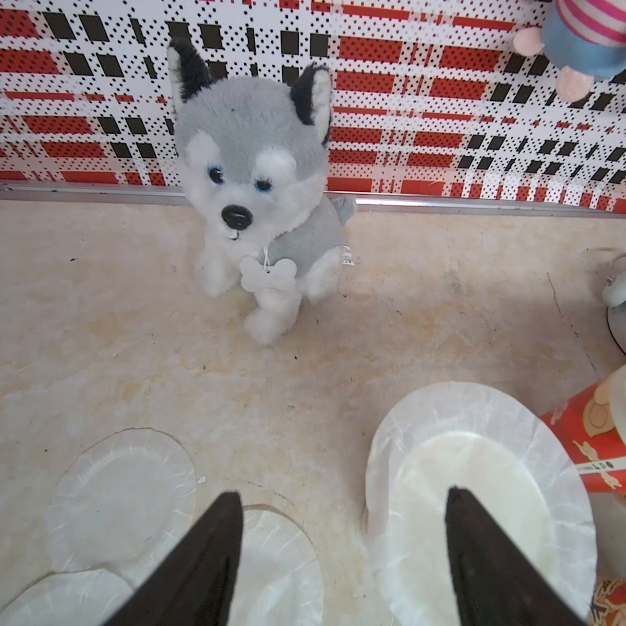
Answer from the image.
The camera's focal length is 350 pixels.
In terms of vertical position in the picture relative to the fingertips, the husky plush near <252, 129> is further up.
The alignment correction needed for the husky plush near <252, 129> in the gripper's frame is 6.1 cm to the left and 8.2 cm up.
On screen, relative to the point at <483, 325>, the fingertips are lower.
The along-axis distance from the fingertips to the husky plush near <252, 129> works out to 20.1 cm.
